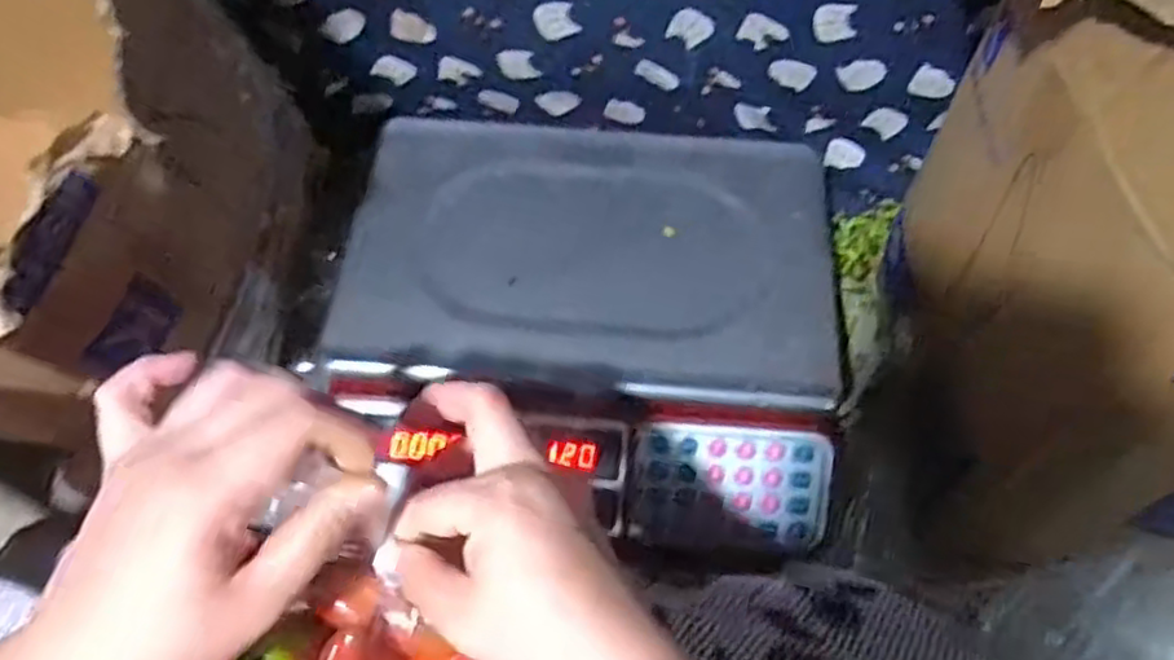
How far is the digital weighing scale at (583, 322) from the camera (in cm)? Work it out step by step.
Opposite edges: (299, 365), (844, 365)
Real span ≈ 39.2 cm
Span in the image = 844 - 299 = 545 px
Focal length ≈ 820 px
Depth = focal length * real span / span in the image = 820 * 39.2 / 545 = 59.0 cm
